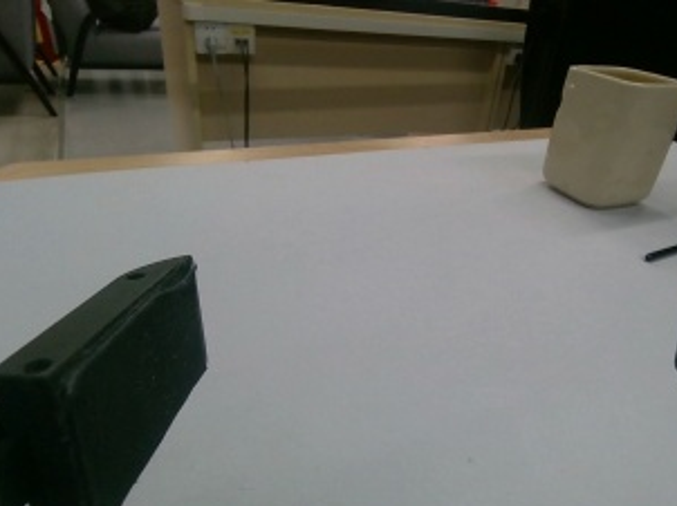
camera depth of the cup (inches): 15
width of the cup in scene (inches): 4
